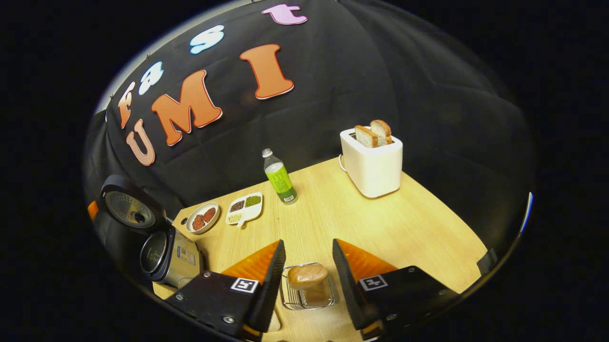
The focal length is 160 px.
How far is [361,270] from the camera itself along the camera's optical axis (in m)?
0.081

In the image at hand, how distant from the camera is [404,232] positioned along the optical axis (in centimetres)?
27.0

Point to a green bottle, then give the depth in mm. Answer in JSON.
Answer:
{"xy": [280, 178], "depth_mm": 454}

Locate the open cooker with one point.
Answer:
[164, 259]

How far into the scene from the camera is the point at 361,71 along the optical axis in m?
0.524

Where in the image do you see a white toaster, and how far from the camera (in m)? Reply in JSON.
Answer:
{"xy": [374, 166], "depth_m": 0.334}

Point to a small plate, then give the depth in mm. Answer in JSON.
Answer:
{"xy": [202, 217], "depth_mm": 569}

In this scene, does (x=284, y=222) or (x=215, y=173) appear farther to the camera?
(x=215, y=173)

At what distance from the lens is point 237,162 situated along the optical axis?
0.680 m

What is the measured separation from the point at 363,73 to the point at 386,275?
798 mm

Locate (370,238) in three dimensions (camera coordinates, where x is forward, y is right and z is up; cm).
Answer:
(29.5, 14.8, -16.7)

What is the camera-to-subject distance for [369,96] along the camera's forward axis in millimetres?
595

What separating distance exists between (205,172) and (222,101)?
0.411 metres

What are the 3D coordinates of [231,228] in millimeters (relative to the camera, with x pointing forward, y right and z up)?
(478, -271, -225)

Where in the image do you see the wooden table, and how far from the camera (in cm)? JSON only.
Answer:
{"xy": [404, 223], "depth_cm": 29.0}

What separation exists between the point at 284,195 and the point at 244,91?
51.2cm

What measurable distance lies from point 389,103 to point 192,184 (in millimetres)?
1172

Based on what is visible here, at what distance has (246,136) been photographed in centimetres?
62.4

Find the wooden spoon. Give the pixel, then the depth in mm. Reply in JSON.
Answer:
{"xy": [306, 275], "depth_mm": 179}

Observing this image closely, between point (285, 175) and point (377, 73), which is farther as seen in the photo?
point (377, 73)

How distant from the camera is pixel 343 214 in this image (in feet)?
1.288

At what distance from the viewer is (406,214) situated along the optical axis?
0.309 m

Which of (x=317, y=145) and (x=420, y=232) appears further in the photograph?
(x=317, y=145)
